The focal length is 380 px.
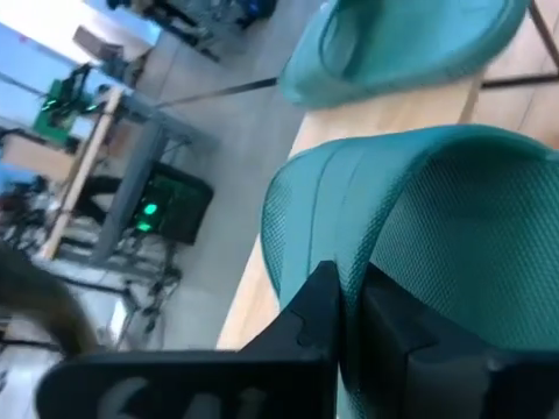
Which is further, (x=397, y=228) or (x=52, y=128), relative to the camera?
(x=52, y=128)

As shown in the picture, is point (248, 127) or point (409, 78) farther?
point (248, 127)

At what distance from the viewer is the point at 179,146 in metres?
3.239

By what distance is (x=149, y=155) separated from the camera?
2.850 metres

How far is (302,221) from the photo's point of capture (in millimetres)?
137

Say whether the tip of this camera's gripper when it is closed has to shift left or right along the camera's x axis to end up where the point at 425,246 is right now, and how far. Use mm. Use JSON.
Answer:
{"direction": "right", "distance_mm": 29}

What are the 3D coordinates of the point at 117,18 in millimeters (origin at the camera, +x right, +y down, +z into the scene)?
(-2179, -2587, 5292)

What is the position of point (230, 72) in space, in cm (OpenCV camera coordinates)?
(-43.7, -123.0, 345.1)

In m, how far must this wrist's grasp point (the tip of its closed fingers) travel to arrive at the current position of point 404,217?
0.035

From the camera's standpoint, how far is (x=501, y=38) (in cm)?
23.4

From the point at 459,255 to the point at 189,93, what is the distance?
171.29 inches

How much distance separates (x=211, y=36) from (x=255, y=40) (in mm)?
579

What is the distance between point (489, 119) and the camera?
40.7 centimetres

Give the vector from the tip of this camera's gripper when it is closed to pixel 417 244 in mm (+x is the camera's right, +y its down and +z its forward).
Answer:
(27, -8, 16)

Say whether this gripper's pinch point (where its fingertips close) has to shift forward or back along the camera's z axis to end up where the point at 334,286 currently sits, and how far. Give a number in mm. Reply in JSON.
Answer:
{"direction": "back", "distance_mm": 24}

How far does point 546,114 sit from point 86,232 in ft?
10.712

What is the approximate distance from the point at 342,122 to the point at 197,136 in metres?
2.983

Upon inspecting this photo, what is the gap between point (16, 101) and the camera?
393.1cm

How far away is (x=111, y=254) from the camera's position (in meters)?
2.843

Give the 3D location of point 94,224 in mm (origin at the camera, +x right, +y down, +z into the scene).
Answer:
(-1367, 110, 2933)

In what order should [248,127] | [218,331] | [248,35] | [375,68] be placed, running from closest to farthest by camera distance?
[375,68] < [218,331] < [248,127] < [248,35]

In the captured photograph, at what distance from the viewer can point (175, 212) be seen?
276.4 cm

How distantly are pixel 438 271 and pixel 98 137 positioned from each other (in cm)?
288.0

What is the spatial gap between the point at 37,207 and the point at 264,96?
1.918 metres

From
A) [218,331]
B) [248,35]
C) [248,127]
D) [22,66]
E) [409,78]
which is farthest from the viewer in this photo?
[22,66]

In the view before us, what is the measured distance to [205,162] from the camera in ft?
10.430

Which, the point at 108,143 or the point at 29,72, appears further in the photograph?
the point at 29,72
